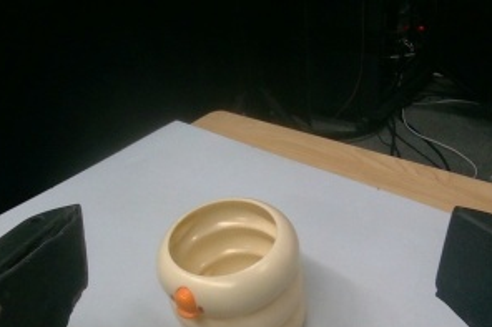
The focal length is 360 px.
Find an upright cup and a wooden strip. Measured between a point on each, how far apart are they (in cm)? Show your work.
Upright cup: at (231, 278), depth ≈ 22.2 cm
Wooden strip: at (386, 166), depth ≈ 47.5 cm
Gap across the image ≈ 22.8 cm
Depth gap = 47.5 − 22.2 = 25.3 cm
Straight-line distance = √(gap across the image² + depth gap²) = √(22.8² + 25.3²) = 34.1 cm
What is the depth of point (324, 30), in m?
1.453
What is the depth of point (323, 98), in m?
1.629
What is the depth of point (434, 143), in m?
1.538
